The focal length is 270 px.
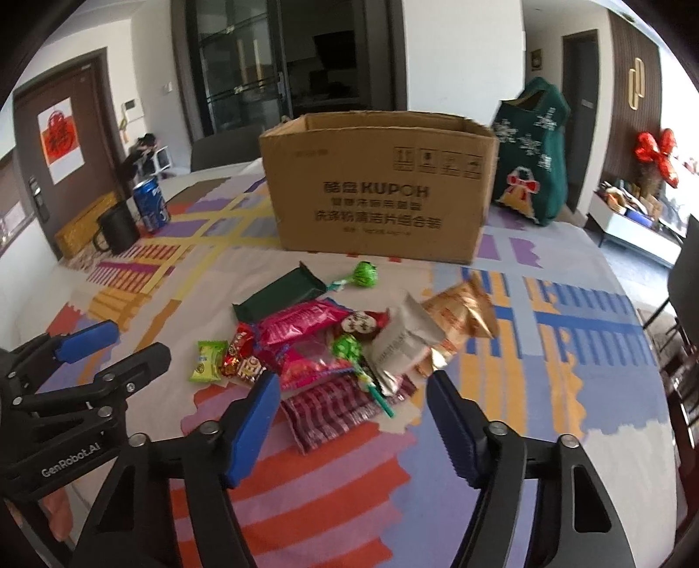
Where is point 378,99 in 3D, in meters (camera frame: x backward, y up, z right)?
(-1.263, 1.191, 0.146)

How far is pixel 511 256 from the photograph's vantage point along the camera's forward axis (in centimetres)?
29.8

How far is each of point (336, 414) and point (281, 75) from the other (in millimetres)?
1766

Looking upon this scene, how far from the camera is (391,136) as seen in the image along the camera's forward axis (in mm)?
200

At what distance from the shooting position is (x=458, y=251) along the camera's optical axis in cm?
27.6

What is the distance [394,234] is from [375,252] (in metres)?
0.035

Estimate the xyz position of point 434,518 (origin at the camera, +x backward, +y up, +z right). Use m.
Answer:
(-0.122, -0.136, 0.050)

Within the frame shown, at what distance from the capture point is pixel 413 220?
0.854 ft

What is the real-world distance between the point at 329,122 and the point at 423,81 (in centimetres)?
112.2

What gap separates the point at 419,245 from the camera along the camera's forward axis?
0.283m

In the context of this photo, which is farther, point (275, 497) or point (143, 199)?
point (143, 199)

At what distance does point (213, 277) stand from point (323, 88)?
3.688 m

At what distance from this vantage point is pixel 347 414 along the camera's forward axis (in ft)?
0.565

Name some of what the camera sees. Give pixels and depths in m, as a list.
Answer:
- grey-white pack (402, 341): 0.175 m
- open cardboard box (376, 192): 0.246 m
- purple striped wrapper (332, 411): 0.174 m
- green holiday bag (531, 149): 0.288 m

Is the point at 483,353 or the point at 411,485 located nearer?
the point at 411,485

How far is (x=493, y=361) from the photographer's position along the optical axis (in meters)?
0.200

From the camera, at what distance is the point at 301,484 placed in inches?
5.69

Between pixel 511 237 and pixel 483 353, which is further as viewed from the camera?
pixel 511 237
